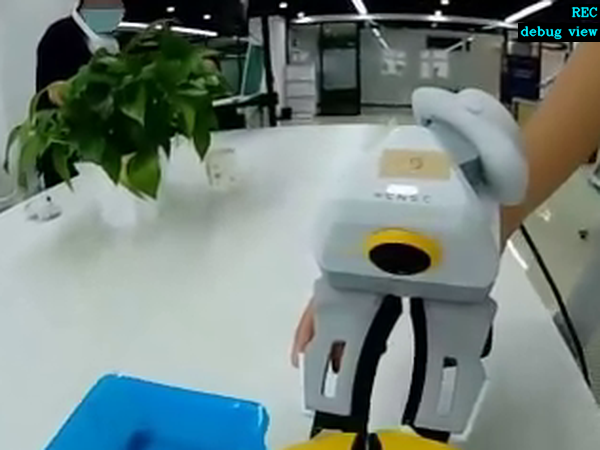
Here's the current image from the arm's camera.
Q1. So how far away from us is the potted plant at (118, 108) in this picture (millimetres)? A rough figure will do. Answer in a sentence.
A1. The depth of the potted plant at (118, 108) is 522 mm.

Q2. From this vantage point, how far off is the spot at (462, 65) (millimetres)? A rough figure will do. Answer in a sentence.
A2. The distance from the camera to the spot at (462, 65) is 4928 mm.

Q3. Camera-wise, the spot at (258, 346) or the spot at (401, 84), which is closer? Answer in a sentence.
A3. Weighing the spot at (258, 346) against the spot at (401, 84) for camera distance, the nearer is the spot at (258, 346).

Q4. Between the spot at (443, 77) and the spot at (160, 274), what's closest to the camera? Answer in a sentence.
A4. Comparing the spot at (443, 77) and the spot at (160, 274), the smaller distance from the camera belongs to the spot at (160, 274).

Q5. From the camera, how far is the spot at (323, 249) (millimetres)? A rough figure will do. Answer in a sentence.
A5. The photo places the spot at (323, 249) at a depth of 165 mm.

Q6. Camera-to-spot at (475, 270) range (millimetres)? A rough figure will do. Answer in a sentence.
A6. The camera is separated from the spot at (475, 270) by 148 mm.

